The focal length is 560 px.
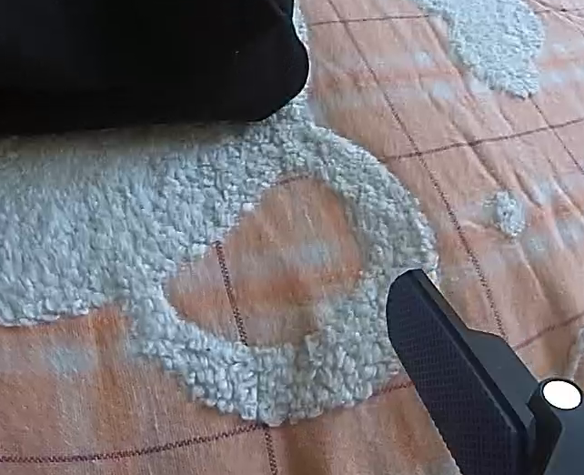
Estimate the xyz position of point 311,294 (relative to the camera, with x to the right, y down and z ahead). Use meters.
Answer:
(0.006, 0.017, 0.171)

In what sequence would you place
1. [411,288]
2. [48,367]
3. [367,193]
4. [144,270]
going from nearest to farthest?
[411,288] → [48,367] → [144,270] → [367,193]

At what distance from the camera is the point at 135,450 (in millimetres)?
139

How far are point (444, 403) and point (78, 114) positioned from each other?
0.473 feet

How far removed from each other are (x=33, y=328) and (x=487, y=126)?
7.25 inches

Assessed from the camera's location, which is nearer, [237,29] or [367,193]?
[237,29]

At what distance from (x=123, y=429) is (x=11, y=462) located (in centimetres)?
3.2

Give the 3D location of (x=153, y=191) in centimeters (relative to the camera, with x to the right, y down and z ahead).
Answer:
(-4.5, -1.5, 17.8)

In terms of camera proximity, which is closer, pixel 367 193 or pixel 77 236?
pixel 77 236

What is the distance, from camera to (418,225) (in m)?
0.186

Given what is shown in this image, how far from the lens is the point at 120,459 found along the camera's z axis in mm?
137

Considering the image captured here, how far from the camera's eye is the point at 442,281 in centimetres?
17.6

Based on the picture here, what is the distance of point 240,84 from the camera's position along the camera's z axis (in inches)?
7.24

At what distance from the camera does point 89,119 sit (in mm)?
176

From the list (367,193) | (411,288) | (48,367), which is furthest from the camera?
(367,193)

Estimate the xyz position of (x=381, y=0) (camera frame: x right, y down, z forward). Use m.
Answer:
(0.048, -0.114, 0.257)

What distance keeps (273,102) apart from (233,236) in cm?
5.1

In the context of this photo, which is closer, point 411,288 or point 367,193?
point 411,288

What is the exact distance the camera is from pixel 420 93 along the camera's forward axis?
222 millimetres

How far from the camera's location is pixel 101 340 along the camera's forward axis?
151 millimetres

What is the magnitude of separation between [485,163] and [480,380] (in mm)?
140

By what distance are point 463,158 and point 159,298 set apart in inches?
4.83

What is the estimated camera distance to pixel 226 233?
6.95 inches
